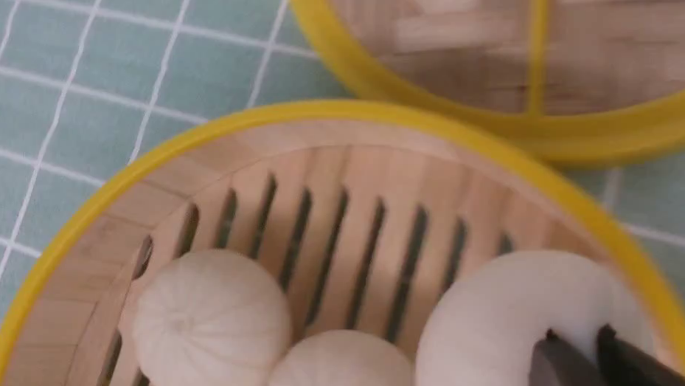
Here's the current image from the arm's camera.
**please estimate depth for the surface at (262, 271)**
21.9 centimetres

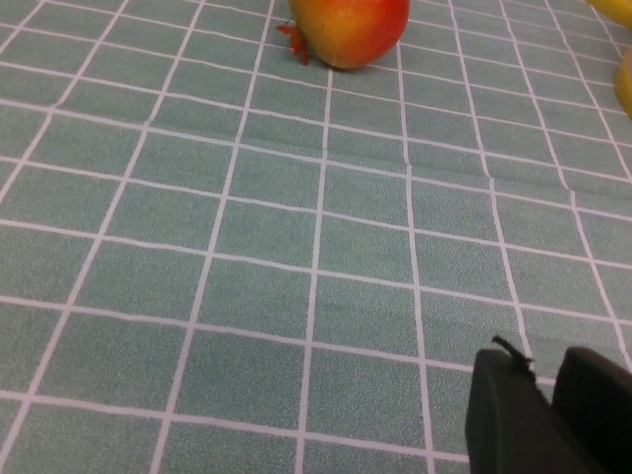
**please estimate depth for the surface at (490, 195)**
33.8 centimetres

